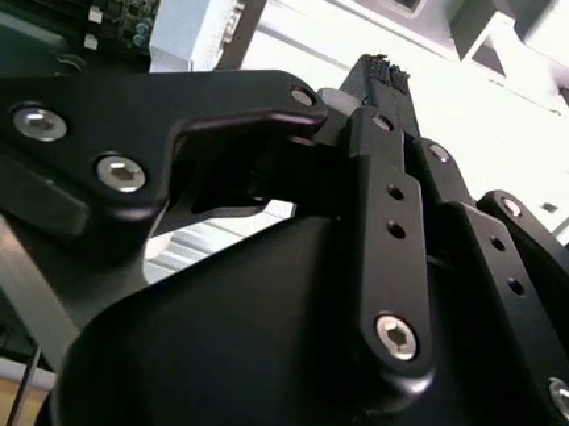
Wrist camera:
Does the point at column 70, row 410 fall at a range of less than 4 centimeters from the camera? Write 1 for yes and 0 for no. 0
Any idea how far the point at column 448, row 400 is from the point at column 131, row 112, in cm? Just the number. 6.7
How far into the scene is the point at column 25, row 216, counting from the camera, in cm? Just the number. 7.6
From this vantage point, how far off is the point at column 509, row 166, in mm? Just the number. 412
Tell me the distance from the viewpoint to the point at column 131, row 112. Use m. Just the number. 0.089
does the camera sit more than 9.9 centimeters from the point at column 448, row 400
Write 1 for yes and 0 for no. 0
